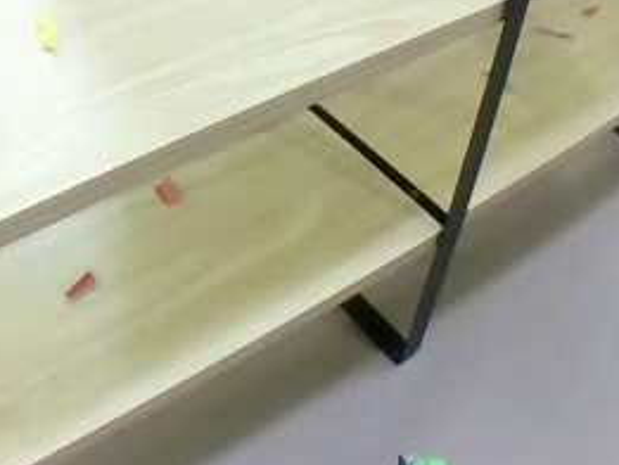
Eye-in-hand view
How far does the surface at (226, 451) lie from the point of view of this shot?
About 617 mm from the camera.
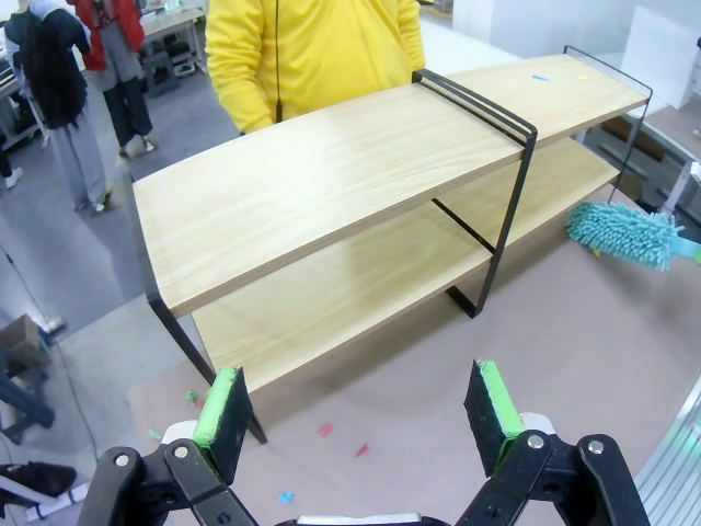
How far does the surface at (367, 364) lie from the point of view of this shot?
About 617 mm from the camera.
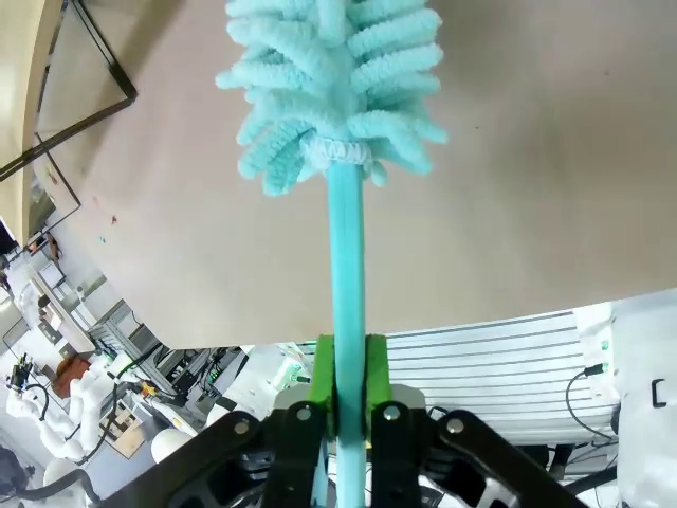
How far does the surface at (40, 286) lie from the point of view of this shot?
About 1614 mm from the camera.
